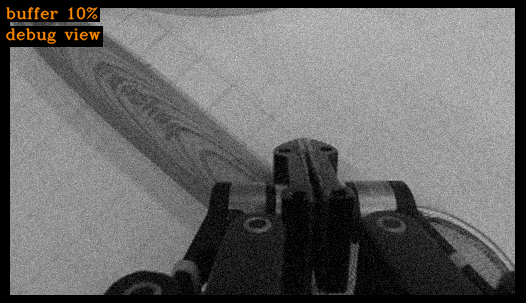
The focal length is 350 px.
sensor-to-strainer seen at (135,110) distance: 11.6 centimeters
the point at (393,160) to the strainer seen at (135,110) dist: 8.8 centimeters
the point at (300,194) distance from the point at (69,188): 9.2 centimeters
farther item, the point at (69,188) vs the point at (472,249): the point at (69,188)
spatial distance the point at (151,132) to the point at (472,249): 10.0 centimeters
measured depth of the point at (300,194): 7.6 centimeters
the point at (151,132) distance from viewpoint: 11.3 centimeters
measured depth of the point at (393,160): 11.6 centimeters
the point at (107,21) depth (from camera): 14.8 centimeters
